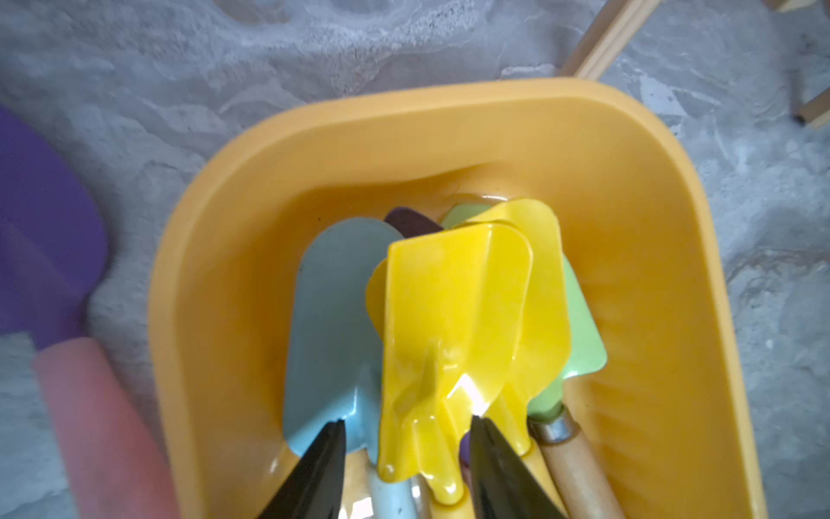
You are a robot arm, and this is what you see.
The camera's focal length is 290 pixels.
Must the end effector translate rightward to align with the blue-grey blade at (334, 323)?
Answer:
No.
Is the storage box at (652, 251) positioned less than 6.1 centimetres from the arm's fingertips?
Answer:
No.
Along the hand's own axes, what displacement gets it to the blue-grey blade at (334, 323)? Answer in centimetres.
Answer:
The fingertips will meet the blue-grey blade at (334, 323) after a gripper-frame move of 2.5 centimetres to the left, 2.6 centimetres up and 1.8 centimetres forward.
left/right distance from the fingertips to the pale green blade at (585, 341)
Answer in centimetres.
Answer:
The off-center distance of the pale green blade at (585, 341) from the gripper centerline is 8.3 centimetres to the right.
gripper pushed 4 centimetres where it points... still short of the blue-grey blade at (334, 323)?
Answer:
No.
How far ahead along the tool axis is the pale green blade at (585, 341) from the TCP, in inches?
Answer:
The pale green blade at (585, 341) lies ahead of the gripper tips, along the gripper axis, by 1.7 inches.
